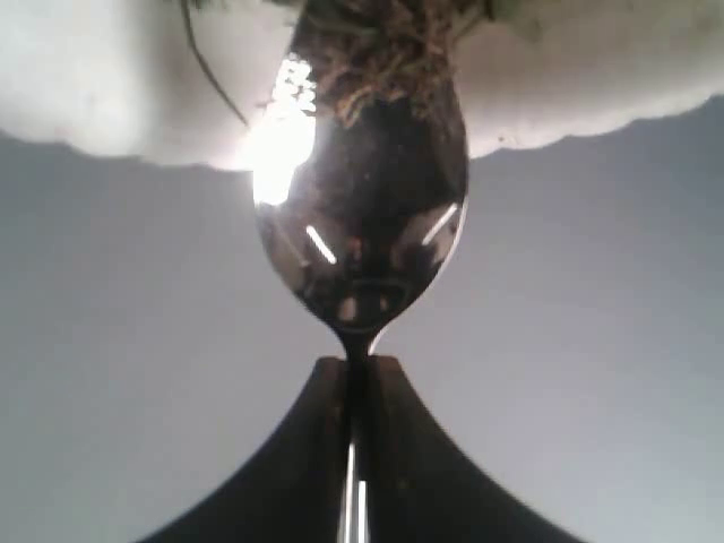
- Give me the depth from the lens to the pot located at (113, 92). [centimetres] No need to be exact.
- 10 cm.
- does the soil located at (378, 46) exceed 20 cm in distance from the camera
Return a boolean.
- False
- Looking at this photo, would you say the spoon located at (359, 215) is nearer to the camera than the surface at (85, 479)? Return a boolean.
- True
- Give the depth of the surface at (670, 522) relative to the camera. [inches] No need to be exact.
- 22 in.
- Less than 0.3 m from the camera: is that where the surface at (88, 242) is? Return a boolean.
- False
